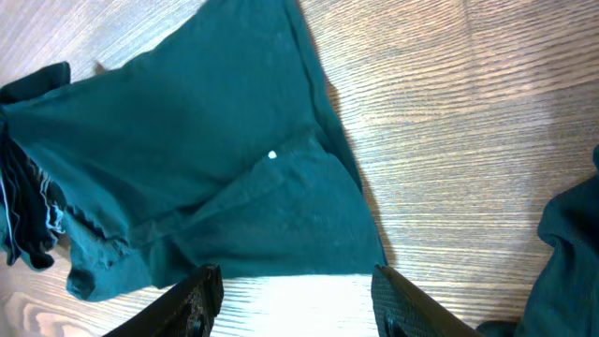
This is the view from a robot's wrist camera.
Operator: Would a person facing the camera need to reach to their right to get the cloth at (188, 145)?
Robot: yes
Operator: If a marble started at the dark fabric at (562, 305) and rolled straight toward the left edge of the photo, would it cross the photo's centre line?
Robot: yes
